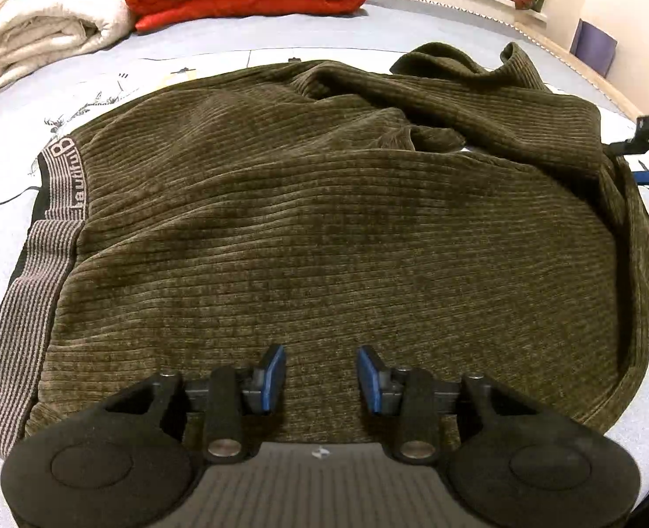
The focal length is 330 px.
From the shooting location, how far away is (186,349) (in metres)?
0.155

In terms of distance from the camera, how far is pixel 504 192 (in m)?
0.238

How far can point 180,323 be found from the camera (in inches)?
6.39

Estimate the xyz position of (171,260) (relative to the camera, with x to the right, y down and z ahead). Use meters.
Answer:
(-0.090, -0.003, 0.178)

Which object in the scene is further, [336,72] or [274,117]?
[336,72]

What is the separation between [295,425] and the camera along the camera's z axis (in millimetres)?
140

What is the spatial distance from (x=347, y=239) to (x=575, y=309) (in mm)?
178

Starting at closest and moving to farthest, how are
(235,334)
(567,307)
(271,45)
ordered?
(235,334), (567,307), (271,45)

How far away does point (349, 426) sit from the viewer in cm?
14.2

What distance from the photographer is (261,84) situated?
1.036 ft

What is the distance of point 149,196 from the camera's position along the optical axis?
0.650 ft

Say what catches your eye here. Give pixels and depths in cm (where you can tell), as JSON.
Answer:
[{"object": "striped grey waistband", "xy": [34, 283]}, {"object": "olive corduroy pants", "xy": [324, 226], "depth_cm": 19.9}]

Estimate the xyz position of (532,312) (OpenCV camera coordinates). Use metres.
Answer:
(0.137, 0.031, 0.183)

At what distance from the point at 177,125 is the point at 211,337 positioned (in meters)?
0.205

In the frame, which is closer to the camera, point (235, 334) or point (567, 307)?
point (235, 334)

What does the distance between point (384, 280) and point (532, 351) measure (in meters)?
0.106

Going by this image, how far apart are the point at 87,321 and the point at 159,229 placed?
0.235 ft

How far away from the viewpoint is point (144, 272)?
17.2 cm
